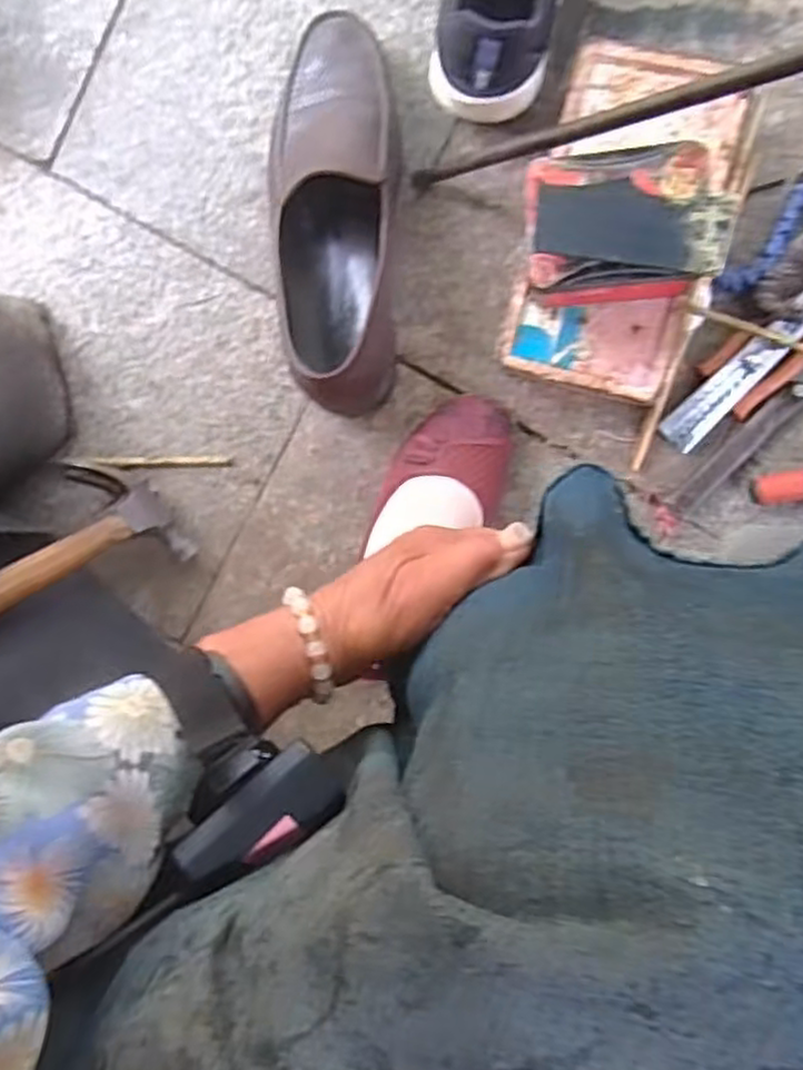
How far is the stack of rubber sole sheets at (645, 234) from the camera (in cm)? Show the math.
Endpoints: (525, 210), (739, 210)
Actual size ≈ 13.9 cm
Size in the image = 739 - 525 = 214 px
Focal length ≈ 770 px
Depth = focal length * actual size / size in the image = 770 * 13.9 / 214 = 50.0 cm
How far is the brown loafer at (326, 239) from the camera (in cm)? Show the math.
Endpoints: (336, 10), (336, 415)
Actual size ≈ 30.6 cm
Size in the image = 415 - 10 = 405 px
Depth = focal length * actual size / size in the image = 770 * 30.6 / 405 = 58.2 cm
